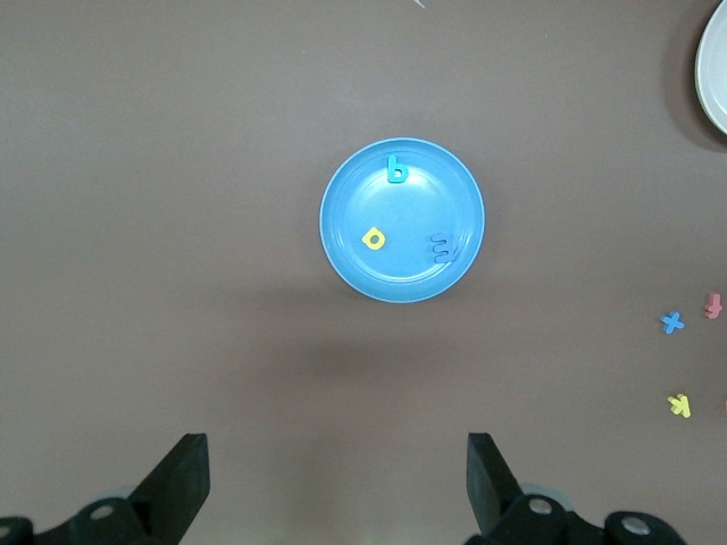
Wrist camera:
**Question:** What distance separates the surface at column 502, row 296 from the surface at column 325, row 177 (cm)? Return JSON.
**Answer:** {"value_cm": 27.1}

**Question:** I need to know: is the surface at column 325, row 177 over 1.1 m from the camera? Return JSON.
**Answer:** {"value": false}

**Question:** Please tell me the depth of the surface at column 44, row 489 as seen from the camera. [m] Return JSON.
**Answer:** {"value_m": 0.622}

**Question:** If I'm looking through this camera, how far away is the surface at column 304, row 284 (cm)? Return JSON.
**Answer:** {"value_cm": 56.5}

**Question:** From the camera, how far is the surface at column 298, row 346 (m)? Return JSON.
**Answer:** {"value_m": 0.581}

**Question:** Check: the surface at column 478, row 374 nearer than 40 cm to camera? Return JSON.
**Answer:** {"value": false}

